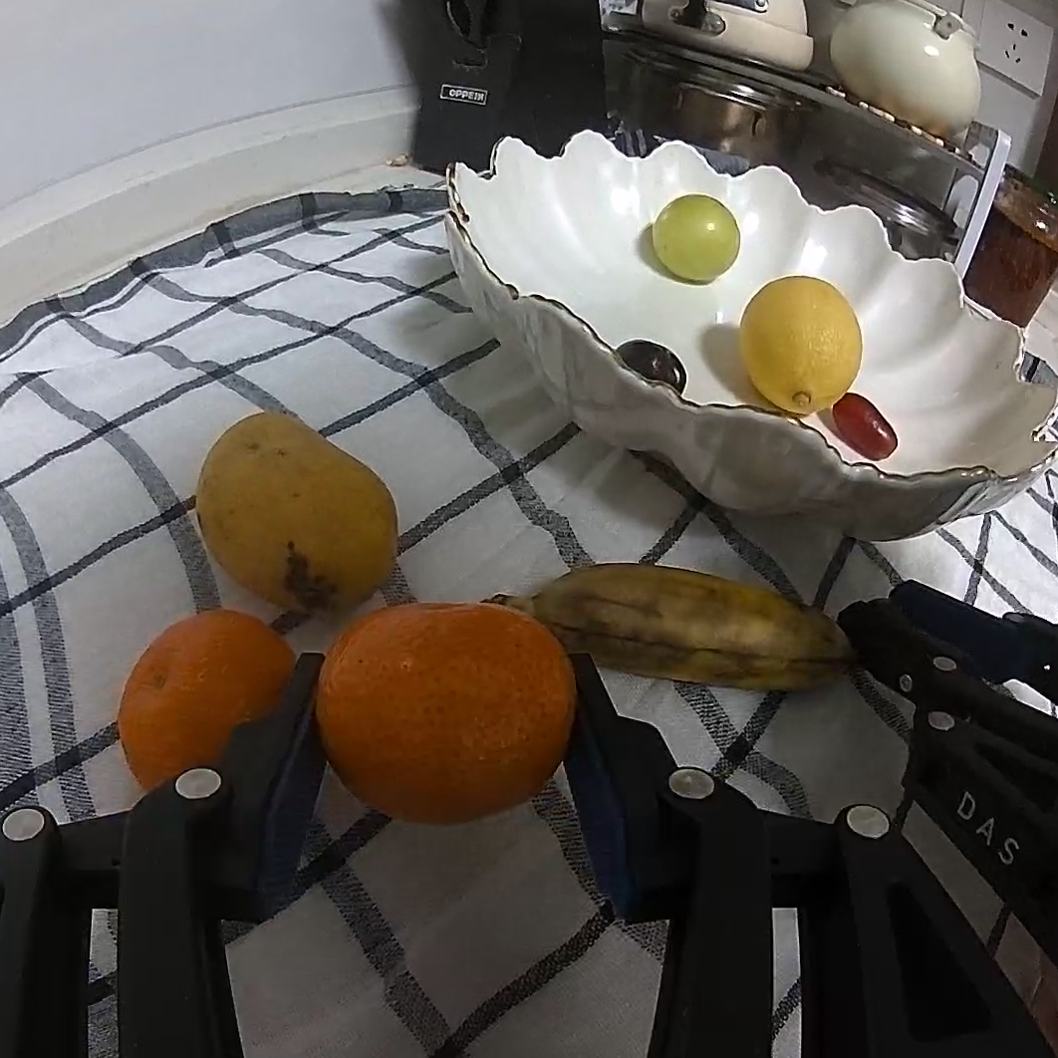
Suppose each object is pasted where the other one was. Is the mango now to the left or right of the spotted banana?
Answer:
Right.
If the image were rotated 90 degrees counterclockwise, would the spotted banana be above or below the mango?
Answer:
Above.
